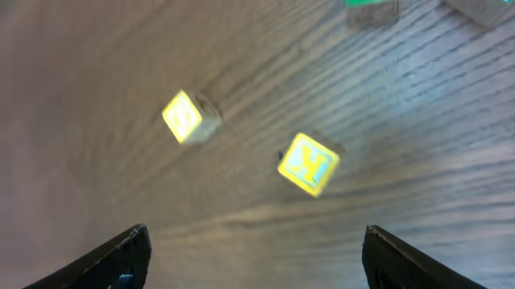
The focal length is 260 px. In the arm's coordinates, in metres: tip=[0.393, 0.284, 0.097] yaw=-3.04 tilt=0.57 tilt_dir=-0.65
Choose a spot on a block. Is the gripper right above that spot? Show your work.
Block: at (191, 116)
Where the gripper would land: (308, 193)
Offset right in the image ≈ -0.094 m
Offset up in the image ≈ 0.051 m
Image right, in the arm's axes = (cos(yaw), sin(yaw)) = (cos(-3.04), sin(-3.04)) = (-0.995, -0.101)
Image up, in the arm's axes = (-sin(yaw), cos(yaw)) = (0.101, -0.995)
Move = offset right · image right + offset up · image up = -0.094 · (-0.995, -0.101) + 0.051 · (0.101, -0.995) = (0.099, -0.041) m
Goal = tip + move = (0.393, 0.284) + (0.099, -0.041) = (0.492, 0.243) m
Distance to move = √(0.099² + (-0.041)²) = 0.107 m
Lined up (within 0.02 m)? 0.107 ≥ 0.02, so no
